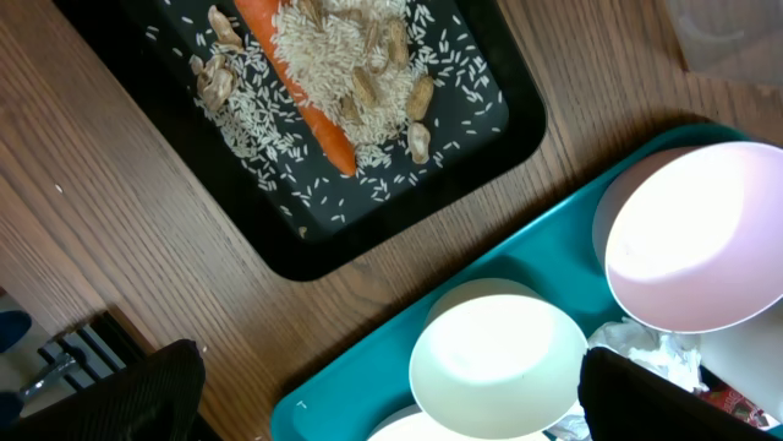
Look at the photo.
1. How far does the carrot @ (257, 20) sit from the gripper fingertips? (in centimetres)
19.3 centimetres.
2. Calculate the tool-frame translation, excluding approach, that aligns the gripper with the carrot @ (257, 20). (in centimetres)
Left 7.1 centimetres / up 7.6 centimetres.
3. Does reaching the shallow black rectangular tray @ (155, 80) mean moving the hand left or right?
Left.
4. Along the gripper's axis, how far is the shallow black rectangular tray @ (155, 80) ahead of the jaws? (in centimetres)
17.5 centimetres.
